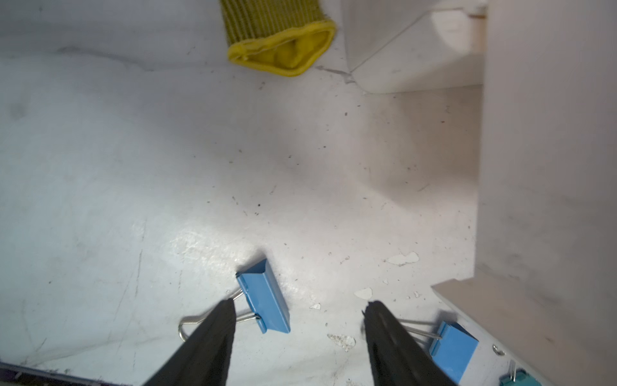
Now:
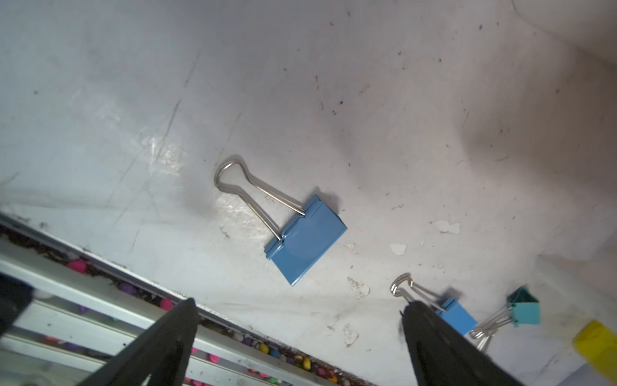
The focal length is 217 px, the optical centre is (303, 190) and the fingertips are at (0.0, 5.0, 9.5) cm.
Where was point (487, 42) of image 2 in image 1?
[357, 119]
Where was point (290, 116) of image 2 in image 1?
[224, 229]
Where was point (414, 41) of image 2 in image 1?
[297, 145]
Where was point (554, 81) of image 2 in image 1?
[435, 117]
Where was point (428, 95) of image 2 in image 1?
[327, 172]
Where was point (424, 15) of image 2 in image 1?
[297, 126]
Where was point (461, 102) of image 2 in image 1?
[359, 164]
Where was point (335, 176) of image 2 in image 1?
[277, 256]
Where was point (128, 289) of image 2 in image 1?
out of view
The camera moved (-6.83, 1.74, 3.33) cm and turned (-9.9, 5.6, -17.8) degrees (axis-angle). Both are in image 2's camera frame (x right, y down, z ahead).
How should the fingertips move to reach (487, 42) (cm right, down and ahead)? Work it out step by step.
Match in image 1: (357, 119)
Lens distortion: small
Corrected for the turn = (357, 119) rotated by (9.9, -5.6, 17.8) degrees = (364, 96)
Parallax in x = 364 - 487 = -123 px
Pixels from centre = 364 - 303 = 61 px
Depth = (focal length * move right - pixels from centre * move ahead) / parallax = (217 * (-6.83) - 61 * 3.33) / (-123) = (-1482.11 - 203.13) / (-123) = -1685.24 / (-123) = 13.7 cm
Right of the camera ~ 11.7 cm
Down from the camera ~ -8.8 cm
Offset = (right, down, depth) - fingertips = (11.7, -8.8, 13.7) - (0.0, 5.0, 9.5) = (11.7, -13.8, 4.2) cm
Between the fingers? no
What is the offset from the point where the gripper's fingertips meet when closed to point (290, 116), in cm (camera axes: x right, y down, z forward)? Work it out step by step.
Match in image 1: (224, 229)
Lens distortion: small
Corrected for the turn = (224, 229) rotated by (9.9, -5.6, 17.8) degrees = (197, 162)
Parallax in x = 197 - 290 = -93 px
Pixels from centre = 197 - 303 = -106 px
Depth = (focal length * move right - pixels from centre * move ahead) / parallax = (217 * (-6.83) - (-106) * 3.33) / (-93) = (-1482.11 - (-352.98)) / (-93) = -1129.13 / (-93) = 12.1 cm
Right of the camera ~ -0.7 cm
Down from the camera ~ -3.9 cm
Offset = (right, down, depth) - fingertips = (-0.7, -3.9, 12.1) - (0.0, 5.0, 9.5) = (-0.7, -8.9, 2.6) cm
Between the fingers? no
